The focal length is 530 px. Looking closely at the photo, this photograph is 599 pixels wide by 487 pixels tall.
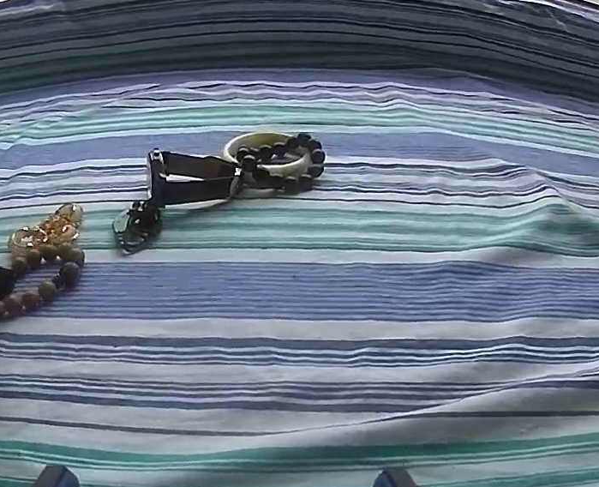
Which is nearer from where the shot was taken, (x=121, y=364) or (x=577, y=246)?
(x=121, y=364)

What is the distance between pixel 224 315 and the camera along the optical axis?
0.943 ft

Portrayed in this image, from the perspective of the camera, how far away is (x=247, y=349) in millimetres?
268

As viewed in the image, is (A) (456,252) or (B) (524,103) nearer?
(A) (456,252)

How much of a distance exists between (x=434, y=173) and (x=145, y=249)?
9.68 inches

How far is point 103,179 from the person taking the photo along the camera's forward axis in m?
0.42

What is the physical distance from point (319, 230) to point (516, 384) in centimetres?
16.8

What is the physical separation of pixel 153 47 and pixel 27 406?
0.55 metres

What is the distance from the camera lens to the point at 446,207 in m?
0.39

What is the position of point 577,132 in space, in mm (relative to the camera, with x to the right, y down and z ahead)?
(333, -143, 560)

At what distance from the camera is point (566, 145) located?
52.4cm

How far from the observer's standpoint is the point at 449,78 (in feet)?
2.16

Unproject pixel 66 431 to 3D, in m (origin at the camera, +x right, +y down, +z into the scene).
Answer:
(-0.108, 0.087, 0.217)

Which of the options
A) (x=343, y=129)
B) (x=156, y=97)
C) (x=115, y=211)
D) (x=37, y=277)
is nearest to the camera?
(x=37, y=277)

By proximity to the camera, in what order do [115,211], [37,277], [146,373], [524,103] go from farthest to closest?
[524,103] → [115,211] → [37,277] → [146,373]

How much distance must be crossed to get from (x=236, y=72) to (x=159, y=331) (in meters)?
0.46

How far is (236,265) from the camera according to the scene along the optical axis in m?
0.33

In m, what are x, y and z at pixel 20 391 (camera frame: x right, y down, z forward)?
(-0.143, 0.073, 0.234)

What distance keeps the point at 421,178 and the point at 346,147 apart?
0.08 m

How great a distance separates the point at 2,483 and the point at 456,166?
41.6 cm

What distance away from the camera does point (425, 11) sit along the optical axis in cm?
65.2

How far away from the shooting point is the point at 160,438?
0.719 ft
